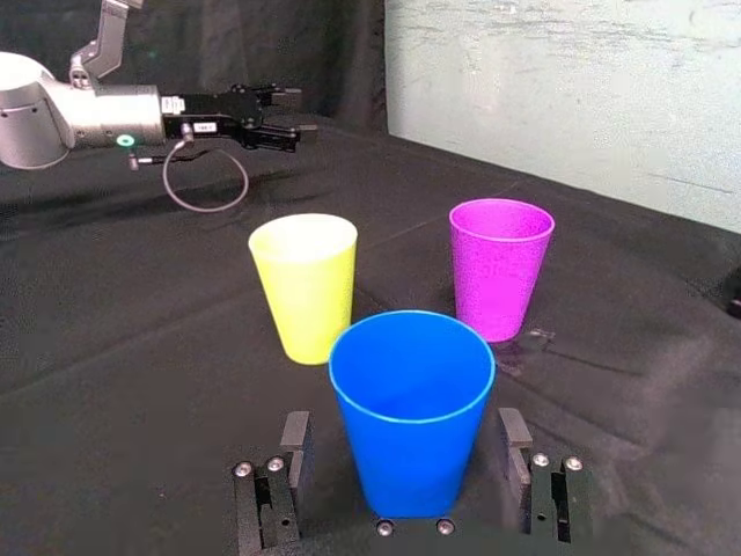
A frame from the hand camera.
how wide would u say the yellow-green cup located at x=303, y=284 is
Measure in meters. 0.053 meters.
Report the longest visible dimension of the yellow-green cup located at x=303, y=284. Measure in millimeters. 97 millimeters.
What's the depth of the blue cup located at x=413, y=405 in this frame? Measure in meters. 0.226 meters.
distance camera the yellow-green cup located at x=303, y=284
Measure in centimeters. 25.1 centimeters.
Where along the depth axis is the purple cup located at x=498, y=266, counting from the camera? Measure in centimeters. 27.1 centimeters.
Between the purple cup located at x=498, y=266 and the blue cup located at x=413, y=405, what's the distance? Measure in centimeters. 10.0 centimeters.
